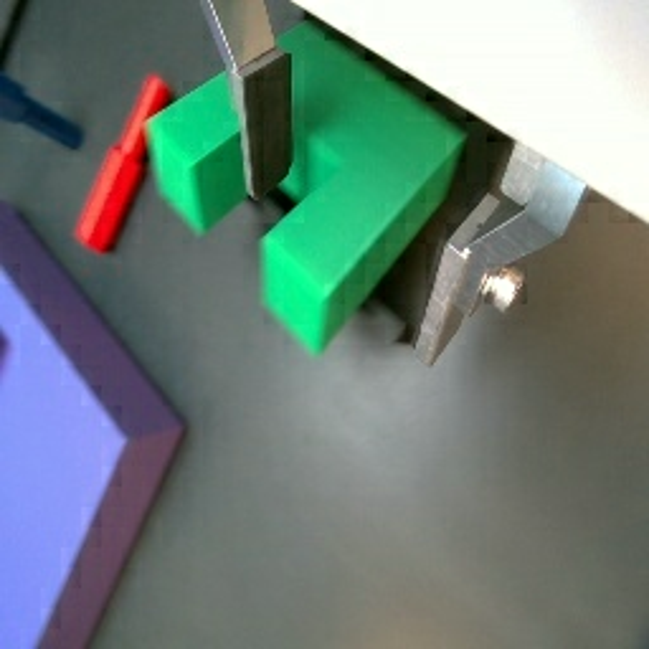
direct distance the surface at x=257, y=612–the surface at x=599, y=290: 231mm.
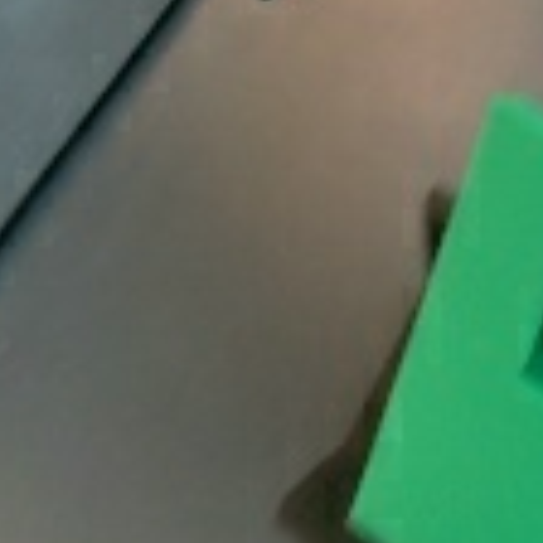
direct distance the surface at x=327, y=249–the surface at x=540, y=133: 116mm.
